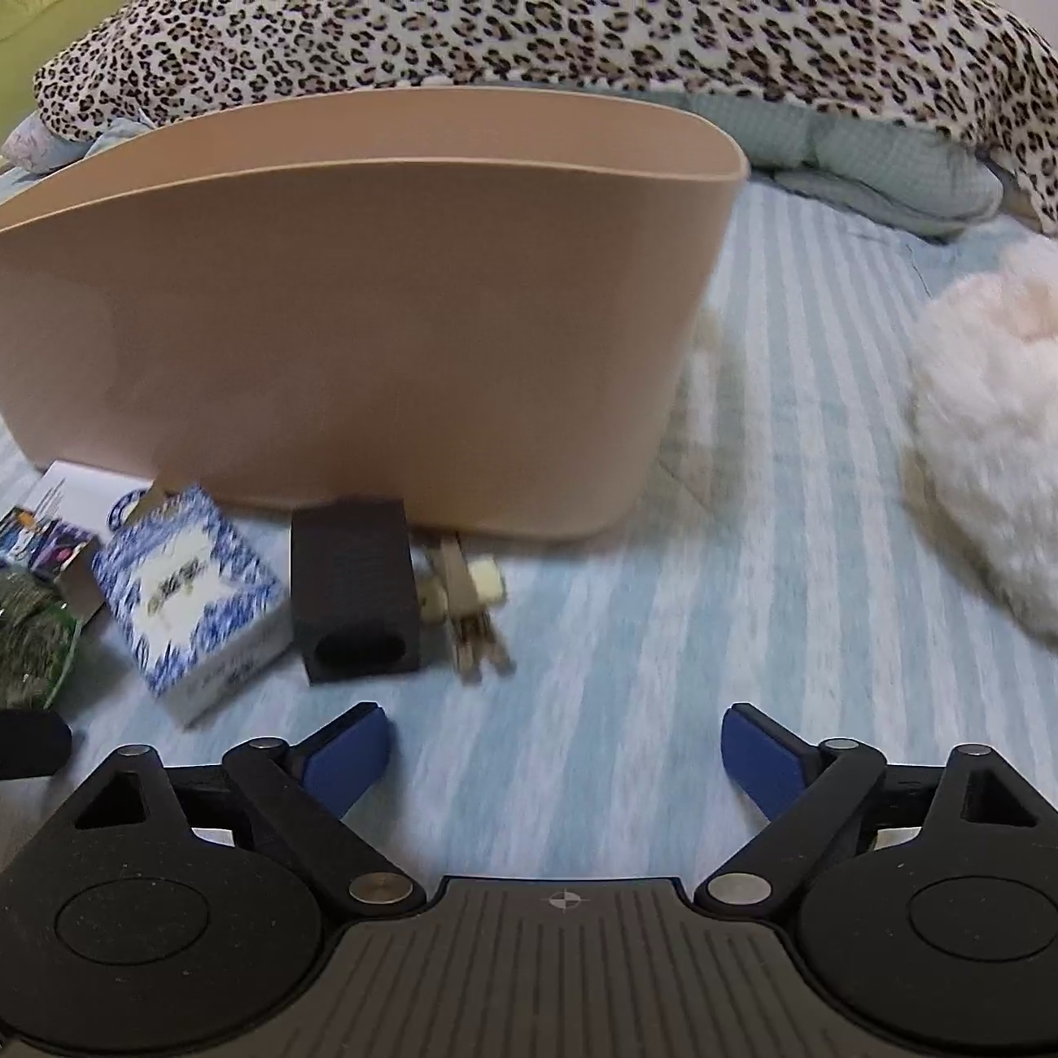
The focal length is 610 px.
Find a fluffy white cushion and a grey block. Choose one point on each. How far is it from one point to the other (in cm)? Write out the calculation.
Fluffy white cushion: at (1056, 472), depth ~ 15.3 cm
Grey block: at (354, 593), depth ~ 14.0 cm
Offset in the image plane ~ 21.8 cm
Depth offset = 15.3 - 14.0 = 1.3 cm
Total distance = sqrt(offset in the image plane**2 + depth offset**2) = sqrt(21.8**2 + 1.3**2) = 21.8 cm
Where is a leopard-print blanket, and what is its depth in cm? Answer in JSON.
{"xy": [567, 47], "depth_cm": 45.5}
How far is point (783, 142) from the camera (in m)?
0.525
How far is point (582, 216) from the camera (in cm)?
10.0
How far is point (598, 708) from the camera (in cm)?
15.7
